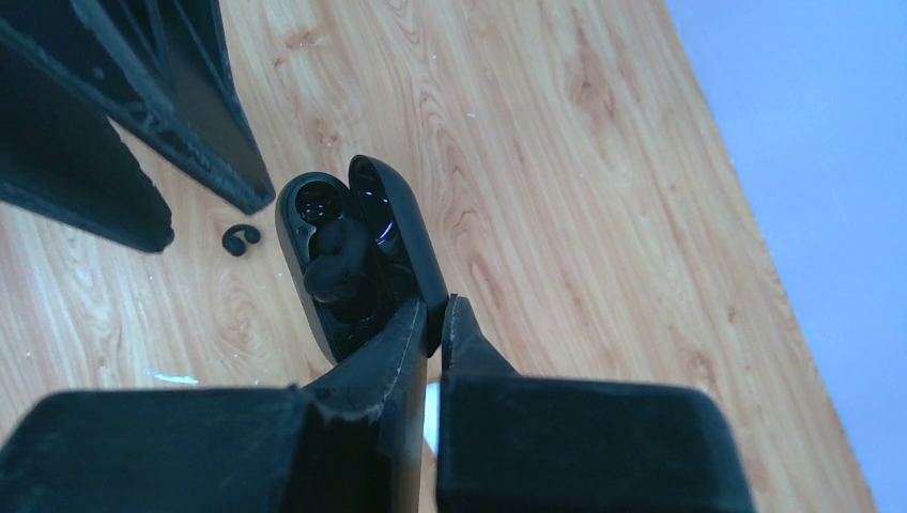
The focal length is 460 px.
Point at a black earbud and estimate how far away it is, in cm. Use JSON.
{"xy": [231, 243], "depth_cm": 34.1}
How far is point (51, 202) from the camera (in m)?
0.090
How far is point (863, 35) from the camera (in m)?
0.391
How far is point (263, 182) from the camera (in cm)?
11.1
